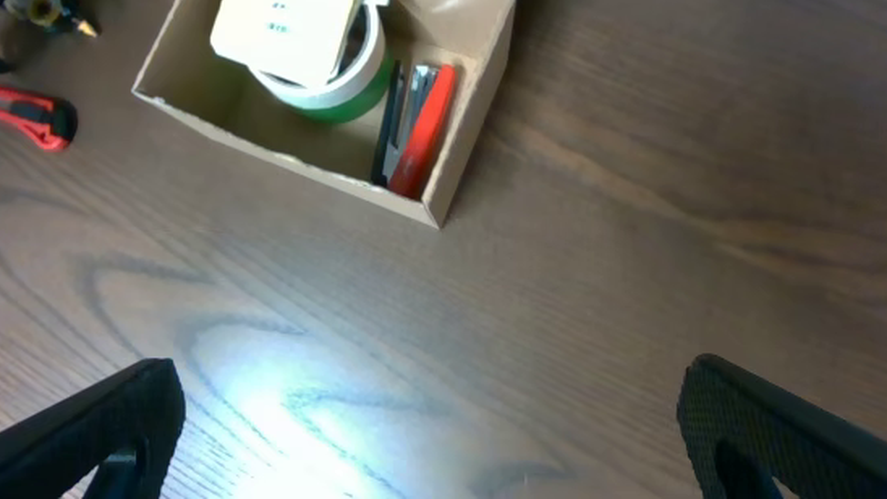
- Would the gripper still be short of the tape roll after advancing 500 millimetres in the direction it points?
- nope
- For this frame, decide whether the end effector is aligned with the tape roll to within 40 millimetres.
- nope
